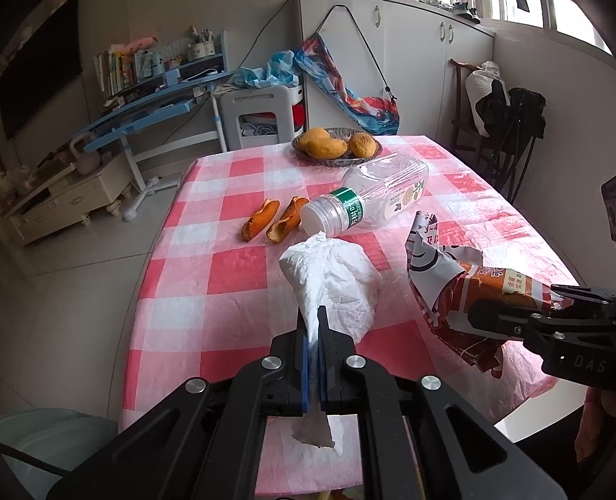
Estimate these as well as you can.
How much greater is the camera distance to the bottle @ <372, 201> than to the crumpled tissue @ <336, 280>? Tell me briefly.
7.6 centimetres behind.
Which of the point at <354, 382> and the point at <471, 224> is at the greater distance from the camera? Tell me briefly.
That would be the point at <471, 224>.
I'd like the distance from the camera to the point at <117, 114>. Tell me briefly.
The depth is 69.2 centimetres.
